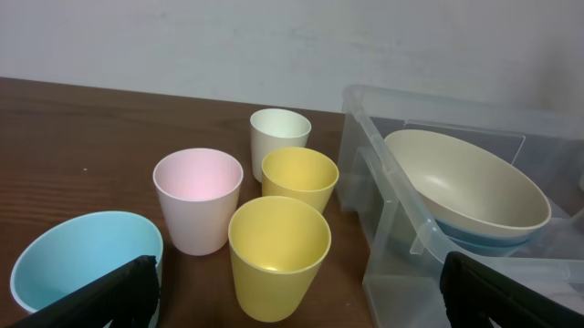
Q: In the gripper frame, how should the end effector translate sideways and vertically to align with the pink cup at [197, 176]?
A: left 9.6 centimetres / down 6.8 centimetres
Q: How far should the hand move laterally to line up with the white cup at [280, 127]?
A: left 1.8 centimetres
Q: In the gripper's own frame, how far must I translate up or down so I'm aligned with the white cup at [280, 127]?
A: down 5.5 centimetres
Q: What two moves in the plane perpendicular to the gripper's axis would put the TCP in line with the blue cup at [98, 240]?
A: left 13.9 centimetres / down 6.8 centimetres
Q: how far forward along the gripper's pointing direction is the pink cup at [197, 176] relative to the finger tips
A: 18.9 centimetres
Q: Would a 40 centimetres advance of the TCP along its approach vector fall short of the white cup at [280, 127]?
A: no
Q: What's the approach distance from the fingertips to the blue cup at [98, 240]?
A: 9.2 centimetres
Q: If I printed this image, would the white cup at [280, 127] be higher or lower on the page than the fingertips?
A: higher
